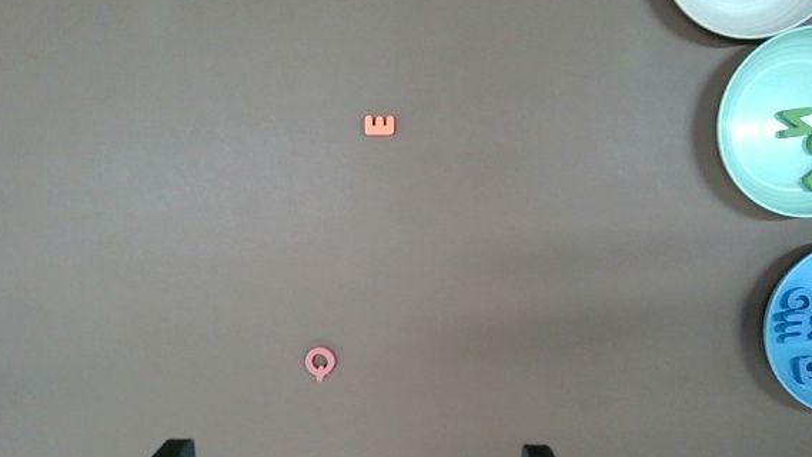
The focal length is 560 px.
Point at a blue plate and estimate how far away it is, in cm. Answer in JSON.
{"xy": [807, 309], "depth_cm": 61.0}
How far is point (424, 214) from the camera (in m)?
0.615
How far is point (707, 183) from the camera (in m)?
0.608
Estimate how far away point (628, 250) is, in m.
0.616
